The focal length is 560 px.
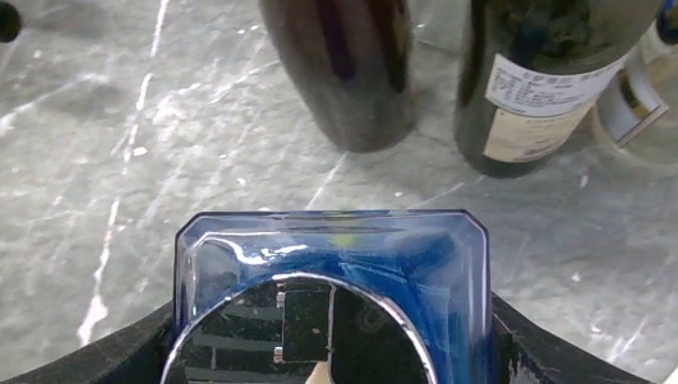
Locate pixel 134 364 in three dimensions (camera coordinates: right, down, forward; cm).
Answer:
(-3.3, 2.8, 8.9)

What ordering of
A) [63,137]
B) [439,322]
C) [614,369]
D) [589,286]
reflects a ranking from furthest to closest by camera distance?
[63,137] > [589,286] > [439,322] > [614,369]

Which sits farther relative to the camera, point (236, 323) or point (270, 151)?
point (270, 151)

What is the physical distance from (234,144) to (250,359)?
0.341 meters

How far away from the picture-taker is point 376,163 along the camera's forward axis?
402 mm

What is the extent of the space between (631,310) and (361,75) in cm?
23.7

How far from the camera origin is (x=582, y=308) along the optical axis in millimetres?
357

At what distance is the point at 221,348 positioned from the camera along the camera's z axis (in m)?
0.096

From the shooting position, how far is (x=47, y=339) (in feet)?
1.360

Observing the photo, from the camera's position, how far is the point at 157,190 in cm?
42.6

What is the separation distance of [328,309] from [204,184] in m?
0.340

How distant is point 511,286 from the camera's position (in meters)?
0.367

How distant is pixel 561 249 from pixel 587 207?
1.37 inches

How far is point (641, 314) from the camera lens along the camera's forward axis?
1.146 ft

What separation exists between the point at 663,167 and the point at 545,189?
0.264 feet

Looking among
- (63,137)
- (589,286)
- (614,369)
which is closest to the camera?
(614,369)

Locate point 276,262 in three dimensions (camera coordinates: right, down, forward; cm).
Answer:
(-1.3, 1.5, 11.4)

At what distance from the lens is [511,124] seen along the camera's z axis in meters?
0.276

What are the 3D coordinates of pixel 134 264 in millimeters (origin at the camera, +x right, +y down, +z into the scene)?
(-151, 54, 416)

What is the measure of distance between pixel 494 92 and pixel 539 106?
2.1 centimetres

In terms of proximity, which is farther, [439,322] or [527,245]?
[527,245]

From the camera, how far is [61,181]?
441 mm

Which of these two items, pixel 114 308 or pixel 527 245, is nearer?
pixel 527 245
